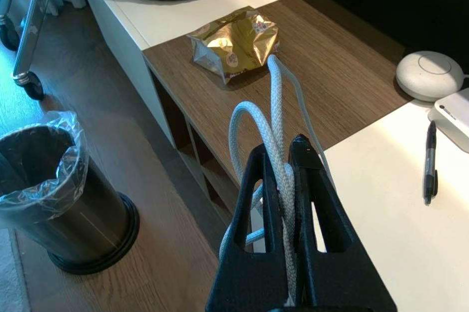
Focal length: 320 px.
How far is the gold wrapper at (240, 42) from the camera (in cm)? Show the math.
Physical size ≈ 15.1 cm
Edges: (197, 63), (276, 25)
Size in pixels = √((276 − 197)² + (63 − 25)²) = 88 px
Distance = focal length × physical size ÷ size in pixels = 320 × 15.1 ÷ 88 = 54.9 cm
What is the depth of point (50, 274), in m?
0.776
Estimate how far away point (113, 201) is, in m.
0.750
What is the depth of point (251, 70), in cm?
56.2
